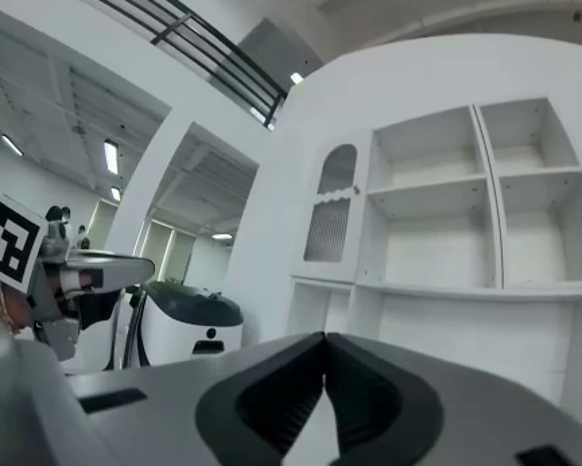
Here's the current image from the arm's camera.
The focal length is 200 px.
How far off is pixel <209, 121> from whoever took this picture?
~68.5 in
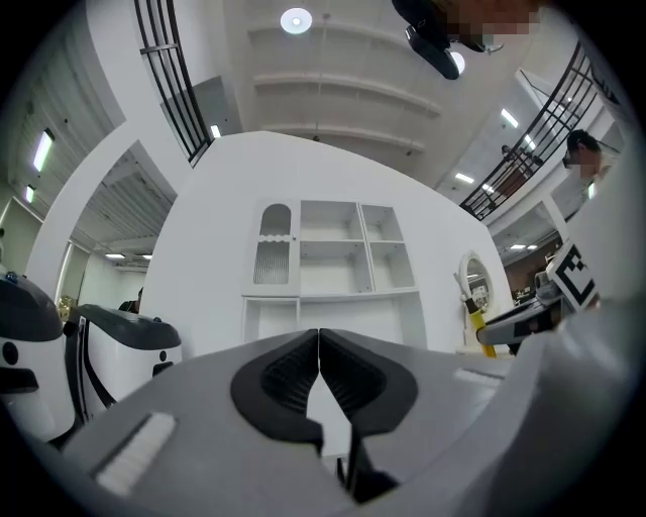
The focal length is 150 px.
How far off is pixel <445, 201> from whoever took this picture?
~62.7 in
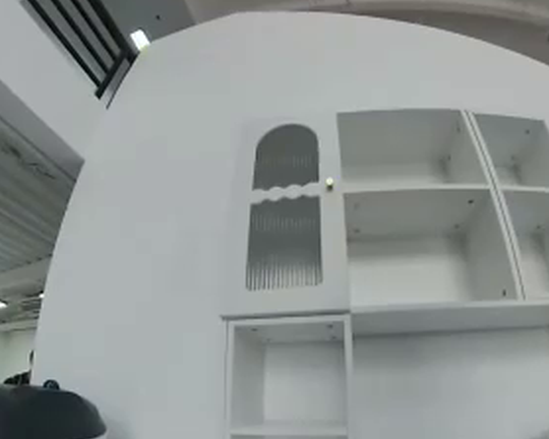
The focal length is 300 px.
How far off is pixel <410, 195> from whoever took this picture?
~29.6 in
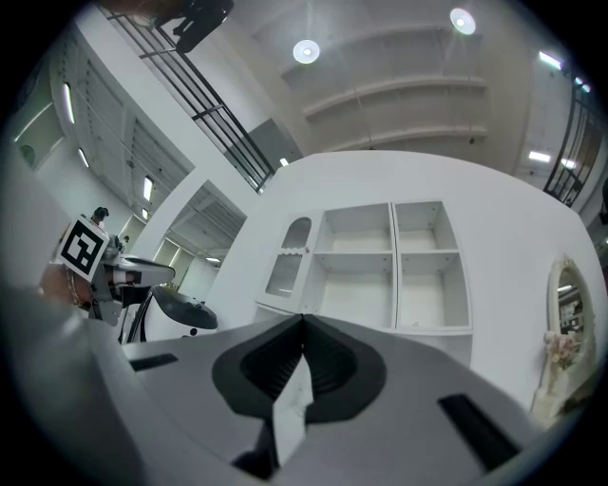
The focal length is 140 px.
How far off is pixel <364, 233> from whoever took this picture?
~37.6 in
